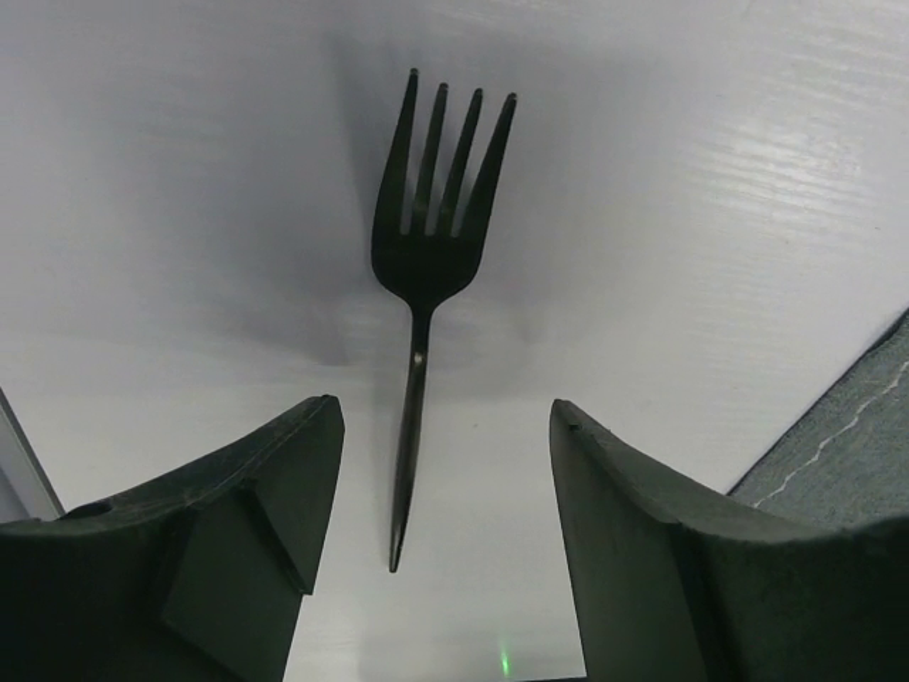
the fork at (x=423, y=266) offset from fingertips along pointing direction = 1.9 cm.
